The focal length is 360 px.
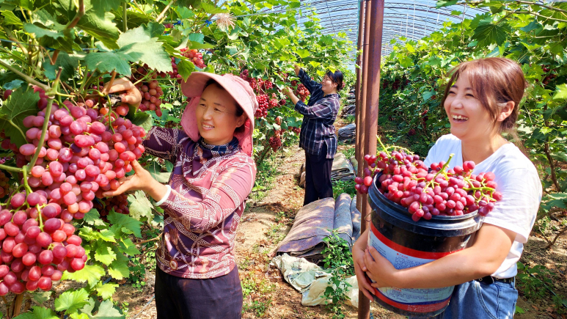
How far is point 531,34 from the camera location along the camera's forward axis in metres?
2.81

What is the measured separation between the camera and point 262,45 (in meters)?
3.74

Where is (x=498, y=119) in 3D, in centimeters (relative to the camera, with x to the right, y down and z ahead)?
(84, -16, 141)

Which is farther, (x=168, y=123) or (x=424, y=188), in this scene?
(x=168, y=123)

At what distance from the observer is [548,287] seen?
3691mm

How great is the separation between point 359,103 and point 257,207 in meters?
2.35

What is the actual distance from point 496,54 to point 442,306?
3.14 meters

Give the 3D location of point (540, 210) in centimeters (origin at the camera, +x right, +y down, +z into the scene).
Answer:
(253, 50, 357)

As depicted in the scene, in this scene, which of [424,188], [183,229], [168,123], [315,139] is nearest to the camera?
[424,188]

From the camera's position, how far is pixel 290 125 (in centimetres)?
647

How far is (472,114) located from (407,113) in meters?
10.8

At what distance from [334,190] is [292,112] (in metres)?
1.60

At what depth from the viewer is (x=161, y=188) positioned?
3.94 ft

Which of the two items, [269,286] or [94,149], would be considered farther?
[269,286]

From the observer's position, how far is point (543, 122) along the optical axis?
165 inches

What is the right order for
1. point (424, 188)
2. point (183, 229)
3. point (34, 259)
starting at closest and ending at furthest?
point (34, 259) → point (424, 188) → point (183, 229)

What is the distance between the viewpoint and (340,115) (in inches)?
688

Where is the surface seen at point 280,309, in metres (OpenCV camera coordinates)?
(-0.03, 1.42, 3.43)

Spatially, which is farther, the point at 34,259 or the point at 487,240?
the point at 487,240

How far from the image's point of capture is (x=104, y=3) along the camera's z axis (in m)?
0.78

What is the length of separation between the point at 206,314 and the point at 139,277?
2212 millimetres

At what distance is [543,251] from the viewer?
453cm

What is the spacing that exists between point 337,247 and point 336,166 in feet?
12.5
